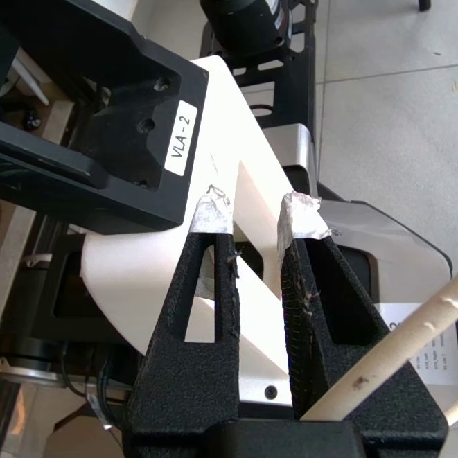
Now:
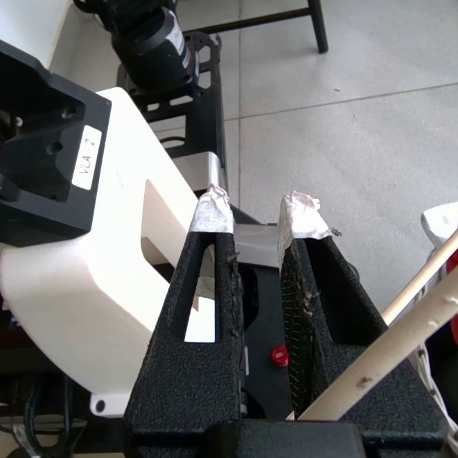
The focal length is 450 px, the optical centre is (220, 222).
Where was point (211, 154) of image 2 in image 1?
[301, 127]
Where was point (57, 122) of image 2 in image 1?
[150, 96]
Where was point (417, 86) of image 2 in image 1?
out of view
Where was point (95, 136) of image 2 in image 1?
[190, 114]
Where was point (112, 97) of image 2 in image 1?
[209, 67]
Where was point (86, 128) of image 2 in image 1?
[181, 104]
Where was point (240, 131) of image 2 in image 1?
[323, 97]
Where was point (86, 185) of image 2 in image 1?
[180, 170]
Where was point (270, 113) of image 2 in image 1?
[358, 77]
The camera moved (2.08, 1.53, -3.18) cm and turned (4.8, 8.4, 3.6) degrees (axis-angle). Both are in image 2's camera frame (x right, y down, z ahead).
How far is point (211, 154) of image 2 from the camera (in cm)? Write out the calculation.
Match in image 1: (301, 127)
Lens distortion: small
Corrected for the turn = (301, 127) rotated by (-4.8, -8.4, -3.6) degrees = (229, 164)
Shift in x = 229 − 211 = 18 px
Pixels from centre = 229 − 220 = 9 px
Depth = (focal length × move right − pixels from centre × move ahead) ÷ shift = (450 × 2.08 − 9 × (-3.18)) ÷ 18 = (936 − (-28.62)) ÷ 18 = 964.62 ÷ 18 = 53.6 cm
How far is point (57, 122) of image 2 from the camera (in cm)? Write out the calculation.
Match in image 1: (150, 96)
Lens distortion: small
Corrected for the turn = (150, 96) rotated by (-4.8, -8.4, -3.6) degrees = (76, 139)
Shift in x = 76 − 57 = 19 px
Pixels from centre = 76 − 220 = -144 px
Depth = (focal length × move right − pixels from centre × move ahead) ÷ shift = (450 × 2.08 − (-144) × (-3.18)) ÷ 19 = (936 − 457.92) ÷ 19 = 478.08 ÷ 19 = 25.2 cm
